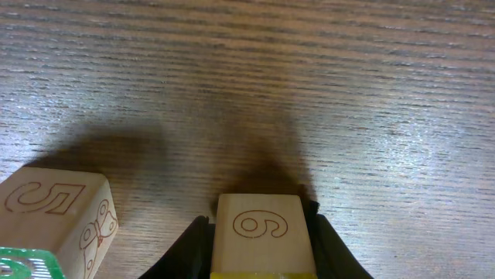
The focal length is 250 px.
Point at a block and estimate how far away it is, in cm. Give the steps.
Location: (261, 245)
Edges: (214, 235), (308, 235)
Size in the image = 308 − 214 = 94 px
Actual size ≈ 2.8 cm
Depth = focal length × actual size / size in the image = 250 × 2.8 / 94 = 7.4 cm
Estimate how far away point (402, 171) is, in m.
0.089
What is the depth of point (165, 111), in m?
0.077
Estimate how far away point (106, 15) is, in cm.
6.4
